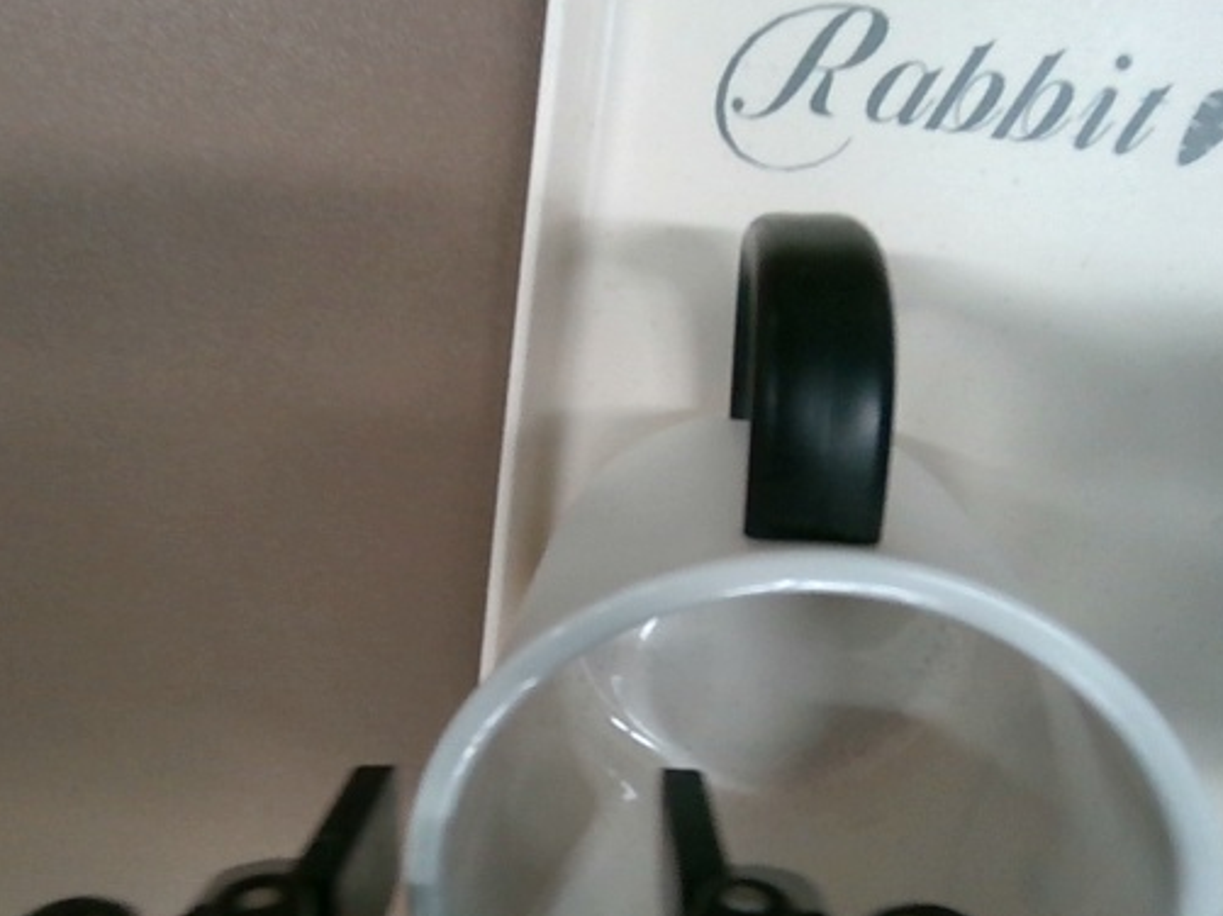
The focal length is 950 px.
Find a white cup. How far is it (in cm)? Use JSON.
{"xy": [902, 739], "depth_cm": 19.2}
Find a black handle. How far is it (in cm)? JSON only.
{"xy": [814, 315], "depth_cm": 10.6}
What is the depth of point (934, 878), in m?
0.160
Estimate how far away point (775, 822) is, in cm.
19.4
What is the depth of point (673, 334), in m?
0.176
